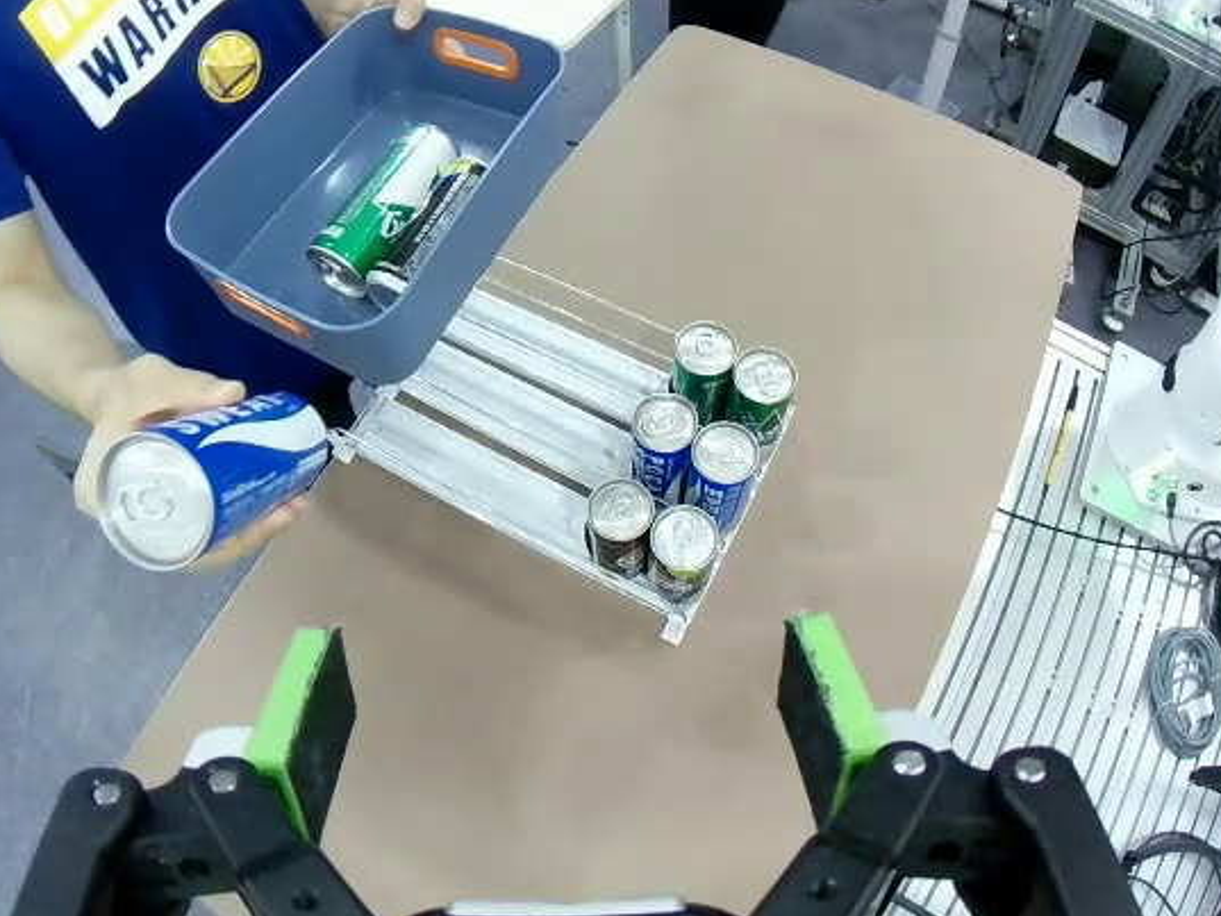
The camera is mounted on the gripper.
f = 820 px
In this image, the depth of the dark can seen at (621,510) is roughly 24.2 inches.
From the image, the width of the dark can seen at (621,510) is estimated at 1.8 inches.
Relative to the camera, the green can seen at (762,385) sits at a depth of 25.1 inches.
